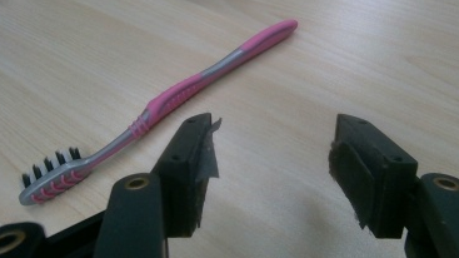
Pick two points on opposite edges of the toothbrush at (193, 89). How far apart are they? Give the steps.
Real span ~ 18.3 cm
Endpoints: (19, 196), (296, 27)
Span in pixels = sqrt((296 - 19)**2 + (196 - 27)**2) = 324 px
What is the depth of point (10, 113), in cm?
16.4
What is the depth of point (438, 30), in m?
0.19
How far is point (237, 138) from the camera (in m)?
0.15
